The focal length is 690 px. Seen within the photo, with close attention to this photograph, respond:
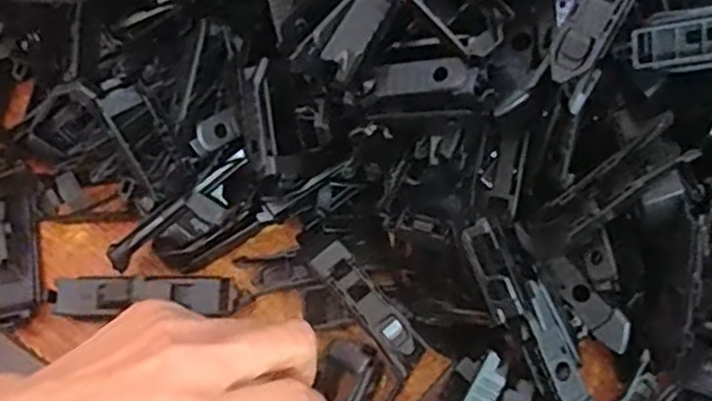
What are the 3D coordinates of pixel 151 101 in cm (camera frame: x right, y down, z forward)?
(-8.6, -4.1, 30.7)

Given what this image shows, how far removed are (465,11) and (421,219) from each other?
0.076m

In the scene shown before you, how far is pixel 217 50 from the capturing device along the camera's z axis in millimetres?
300

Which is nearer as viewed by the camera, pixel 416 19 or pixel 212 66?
pixel 416 19

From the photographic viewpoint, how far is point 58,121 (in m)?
0.322

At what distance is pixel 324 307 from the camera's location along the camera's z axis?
302 millimetres

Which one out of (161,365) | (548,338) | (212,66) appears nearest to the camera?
(161,365)

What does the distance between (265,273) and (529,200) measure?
12.1 cm

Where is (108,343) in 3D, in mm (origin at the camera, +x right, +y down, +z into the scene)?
(-85, 50, 251)

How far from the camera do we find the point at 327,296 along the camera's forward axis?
0.302 meters

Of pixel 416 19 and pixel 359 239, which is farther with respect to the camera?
pixel 359 239

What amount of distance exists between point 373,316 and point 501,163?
8.2 cm

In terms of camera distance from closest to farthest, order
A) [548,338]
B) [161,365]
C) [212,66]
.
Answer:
[161,365] → [548,338] → [212,66]

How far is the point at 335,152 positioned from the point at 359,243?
0.050 meters

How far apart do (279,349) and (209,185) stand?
0.277ft

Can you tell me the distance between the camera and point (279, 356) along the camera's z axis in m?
0.252

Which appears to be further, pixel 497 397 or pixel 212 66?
pixel 212 66

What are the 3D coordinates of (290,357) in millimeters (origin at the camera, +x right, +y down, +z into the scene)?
(-24, 58, 256)

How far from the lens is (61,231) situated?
0.331 metres

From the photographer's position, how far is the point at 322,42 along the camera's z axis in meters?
0.246

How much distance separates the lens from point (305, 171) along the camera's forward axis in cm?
29.1

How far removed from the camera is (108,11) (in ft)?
0.978
